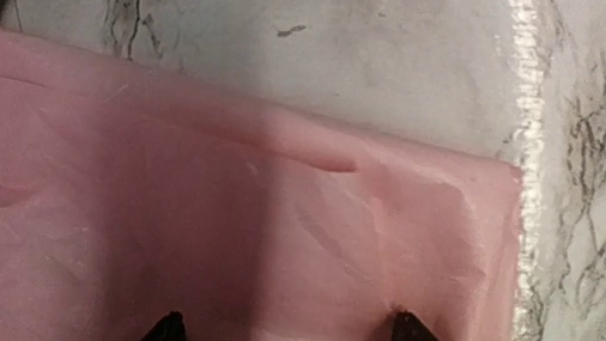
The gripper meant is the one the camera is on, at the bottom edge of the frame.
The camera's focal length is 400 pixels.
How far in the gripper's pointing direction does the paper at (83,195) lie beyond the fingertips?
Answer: 0.034 m.
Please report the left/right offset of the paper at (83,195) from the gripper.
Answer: 0.065 m to the left.
